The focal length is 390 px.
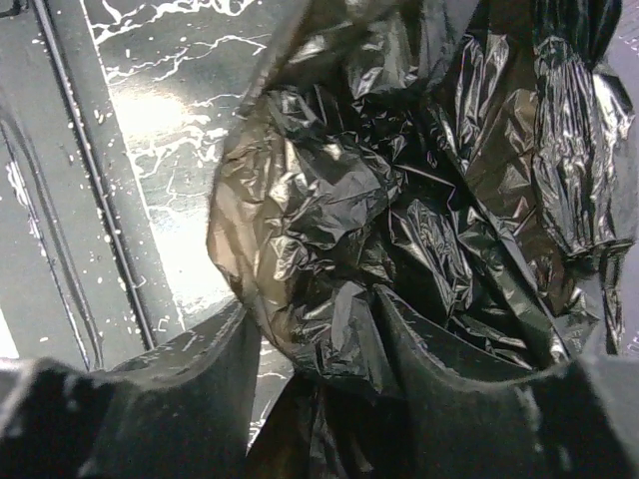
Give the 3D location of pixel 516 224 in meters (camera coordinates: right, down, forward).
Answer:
(0.078, -0.008, 0.156)

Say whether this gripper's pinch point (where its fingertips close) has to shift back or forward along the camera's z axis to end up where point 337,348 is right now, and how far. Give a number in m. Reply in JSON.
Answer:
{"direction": "back", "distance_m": 0.044}

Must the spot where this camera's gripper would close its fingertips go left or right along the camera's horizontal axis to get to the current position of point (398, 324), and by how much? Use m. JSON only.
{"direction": "right", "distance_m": 0.022}

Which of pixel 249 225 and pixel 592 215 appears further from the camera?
pixel 592 215

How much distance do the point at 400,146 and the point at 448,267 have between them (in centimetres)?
5.0

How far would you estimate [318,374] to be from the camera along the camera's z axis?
10.3 cm

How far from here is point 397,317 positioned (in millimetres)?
107

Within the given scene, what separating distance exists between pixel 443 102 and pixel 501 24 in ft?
0.126

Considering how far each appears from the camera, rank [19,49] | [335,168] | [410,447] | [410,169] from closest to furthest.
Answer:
[410,447] < [335,168] < [410,169] < [19,49]

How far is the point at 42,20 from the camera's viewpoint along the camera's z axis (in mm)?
363

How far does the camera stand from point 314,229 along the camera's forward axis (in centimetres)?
11.1

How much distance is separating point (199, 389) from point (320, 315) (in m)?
0.043

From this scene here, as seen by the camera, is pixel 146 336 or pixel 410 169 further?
pixel 146 336

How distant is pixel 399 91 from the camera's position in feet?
0.425

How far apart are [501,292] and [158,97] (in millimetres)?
367

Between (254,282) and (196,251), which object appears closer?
(254,282)

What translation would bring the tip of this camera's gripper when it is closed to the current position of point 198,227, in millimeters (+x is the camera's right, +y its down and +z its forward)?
(-127, -37, 253)

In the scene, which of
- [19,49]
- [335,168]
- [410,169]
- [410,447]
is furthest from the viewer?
[19,49]

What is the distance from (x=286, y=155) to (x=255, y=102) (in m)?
0.018

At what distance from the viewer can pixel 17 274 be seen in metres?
0.381

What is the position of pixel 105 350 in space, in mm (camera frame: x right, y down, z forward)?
(-226, 111, 402)

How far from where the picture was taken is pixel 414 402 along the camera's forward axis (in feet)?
0.277

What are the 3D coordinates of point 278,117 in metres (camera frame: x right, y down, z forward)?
(-0.013, -0.035, 0.109)

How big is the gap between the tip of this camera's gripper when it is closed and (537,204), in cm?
9.5

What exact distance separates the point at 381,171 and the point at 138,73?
348mm

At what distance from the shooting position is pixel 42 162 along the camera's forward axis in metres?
0.375

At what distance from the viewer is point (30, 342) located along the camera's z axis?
38.9cm
